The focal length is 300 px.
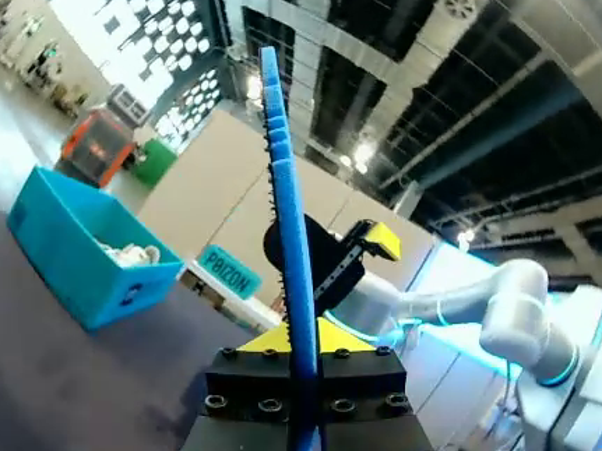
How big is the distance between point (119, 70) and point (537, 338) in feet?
25.656

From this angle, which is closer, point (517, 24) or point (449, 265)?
point (449, 265)

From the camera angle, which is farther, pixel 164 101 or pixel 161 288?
pixel 164 101

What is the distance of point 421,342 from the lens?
2.137 m

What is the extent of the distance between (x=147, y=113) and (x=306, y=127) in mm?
5415

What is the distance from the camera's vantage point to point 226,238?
8.198ft

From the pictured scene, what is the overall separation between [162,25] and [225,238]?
21.004ft

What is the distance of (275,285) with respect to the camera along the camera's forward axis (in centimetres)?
235.7

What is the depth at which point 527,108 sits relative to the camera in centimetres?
354.5

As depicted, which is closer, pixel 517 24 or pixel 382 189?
pixel 517 24

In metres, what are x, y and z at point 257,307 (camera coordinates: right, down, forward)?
(-0.291, 0.555, 1.919)

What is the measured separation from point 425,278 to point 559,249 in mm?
5949

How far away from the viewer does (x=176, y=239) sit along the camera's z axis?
99.45 inches

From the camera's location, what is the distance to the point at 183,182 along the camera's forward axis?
264.0 cm

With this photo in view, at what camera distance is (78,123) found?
2.665 meters

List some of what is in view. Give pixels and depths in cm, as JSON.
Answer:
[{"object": "insole", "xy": [288, 240], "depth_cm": 8.8}]

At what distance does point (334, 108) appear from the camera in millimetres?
7211

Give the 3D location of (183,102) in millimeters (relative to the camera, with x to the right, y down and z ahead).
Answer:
(-3254, -3318, 7154)
